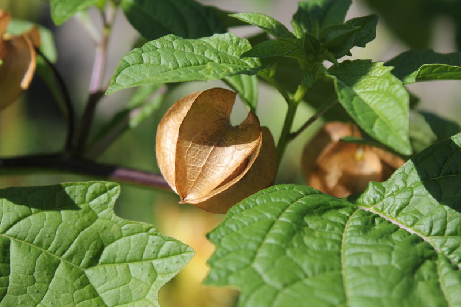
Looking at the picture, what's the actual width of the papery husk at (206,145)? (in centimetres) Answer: ~2.9cm
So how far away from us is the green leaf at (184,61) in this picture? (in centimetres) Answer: ~16.5cm
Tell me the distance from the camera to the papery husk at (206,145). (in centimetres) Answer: ~18.3cm
